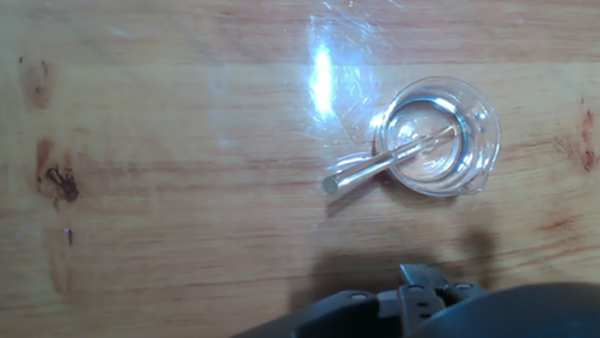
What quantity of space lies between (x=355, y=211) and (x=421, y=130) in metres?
0.089

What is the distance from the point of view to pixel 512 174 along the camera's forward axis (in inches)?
18.06

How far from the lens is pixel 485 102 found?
456mm

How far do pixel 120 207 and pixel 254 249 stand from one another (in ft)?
0.396

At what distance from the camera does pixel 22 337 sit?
0.487 meters

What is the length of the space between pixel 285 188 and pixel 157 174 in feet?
0.363

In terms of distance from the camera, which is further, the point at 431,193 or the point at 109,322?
the point at 109,322

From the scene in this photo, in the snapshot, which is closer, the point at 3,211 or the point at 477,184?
the point at 477,184

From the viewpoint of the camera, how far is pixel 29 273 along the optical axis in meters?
0.486

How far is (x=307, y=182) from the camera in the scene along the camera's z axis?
469 millimetres

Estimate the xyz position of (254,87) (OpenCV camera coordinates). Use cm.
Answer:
(-3.9, -7.0, 47.0)

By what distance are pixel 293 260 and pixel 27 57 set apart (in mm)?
288

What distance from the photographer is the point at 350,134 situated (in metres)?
0.466

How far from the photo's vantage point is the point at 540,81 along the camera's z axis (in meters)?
0.455

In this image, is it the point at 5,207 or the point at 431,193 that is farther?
the point at 5,207

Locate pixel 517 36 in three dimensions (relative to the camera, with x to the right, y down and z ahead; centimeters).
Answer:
(18.5, -11.2, 45.5)

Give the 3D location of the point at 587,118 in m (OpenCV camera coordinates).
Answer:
(0.244, -0.042, 0.453)

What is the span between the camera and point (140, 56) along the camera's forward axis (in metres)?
0.475

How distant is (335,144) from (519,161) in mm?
158

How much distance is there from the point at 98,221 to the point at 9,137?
4.17 inches

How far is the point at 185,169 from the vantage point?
0.475 meters
